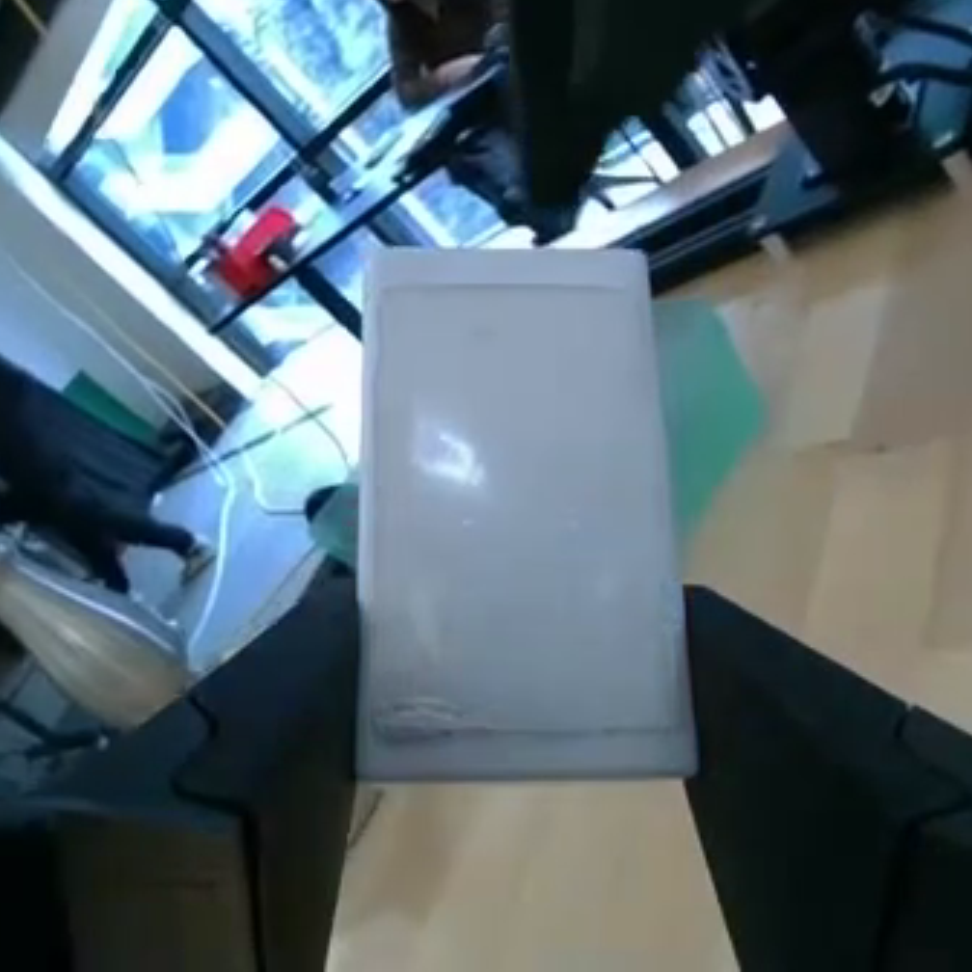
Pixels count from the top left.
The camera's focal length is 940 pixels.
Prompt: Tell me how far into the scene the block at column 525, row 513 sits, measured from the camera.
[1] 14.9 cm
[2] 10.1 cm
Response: 2

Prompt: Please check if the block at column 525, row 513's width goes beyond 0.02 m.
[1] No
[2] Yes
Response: 2

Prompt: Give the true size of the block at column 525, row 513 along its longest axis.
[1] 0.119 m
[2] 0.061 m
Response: 2

